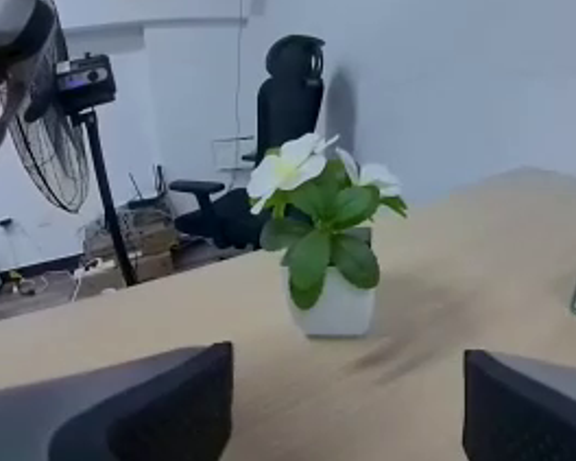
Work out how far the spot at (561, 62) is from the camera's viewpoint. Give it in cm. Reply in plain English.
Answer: In this image, the depth of the spot at (561, 62) is roughly 48.6cm.
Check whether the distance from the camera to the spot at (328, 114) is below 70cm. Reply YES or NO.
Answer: NO.
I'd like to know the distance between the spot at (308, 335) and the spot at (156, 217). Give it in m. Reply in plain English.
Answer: The spot at (308, 335) and the spot at (156, 217) are 1.769m apart.
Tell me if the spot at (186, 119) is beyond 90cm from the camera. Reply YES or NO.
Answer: YES.
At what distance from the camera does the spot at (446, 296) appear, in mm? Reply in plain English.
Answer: The spot at (446, 296) sits 266mm from the camera.
